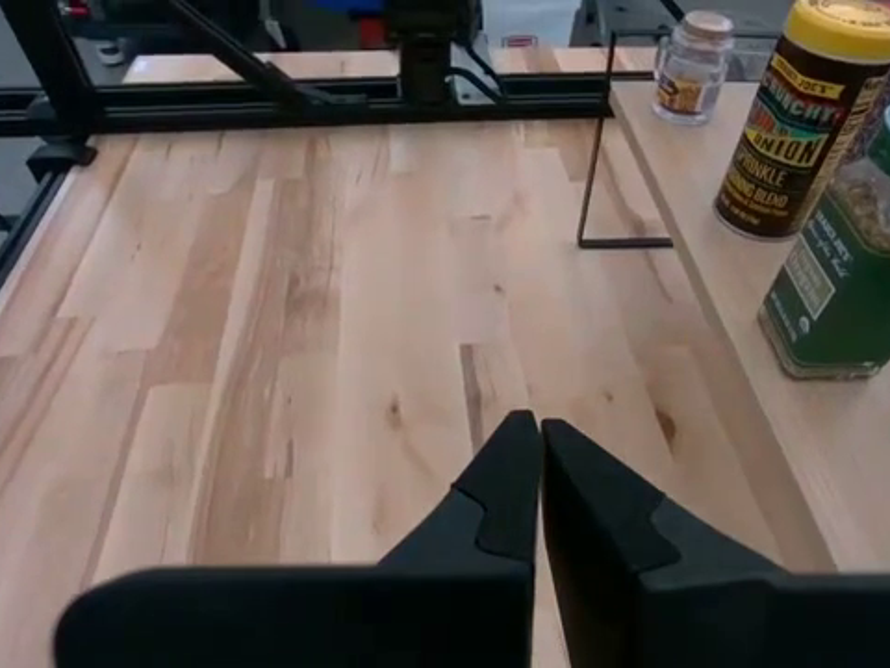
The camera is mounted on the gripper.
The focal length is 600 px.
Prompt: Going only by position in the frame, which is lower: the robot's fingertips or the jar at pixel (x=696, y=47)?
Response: The robot's fingertips

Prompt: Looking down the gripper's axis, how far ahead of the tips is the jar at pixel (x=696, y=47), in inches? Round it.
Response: About 13 inches

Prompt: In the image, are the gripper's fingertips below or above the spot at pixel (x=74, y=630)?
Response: Above

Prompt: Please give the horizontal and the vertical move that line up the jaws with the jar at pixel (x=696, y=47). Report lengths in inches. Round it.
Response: 5 inches to the right / 4 inches up

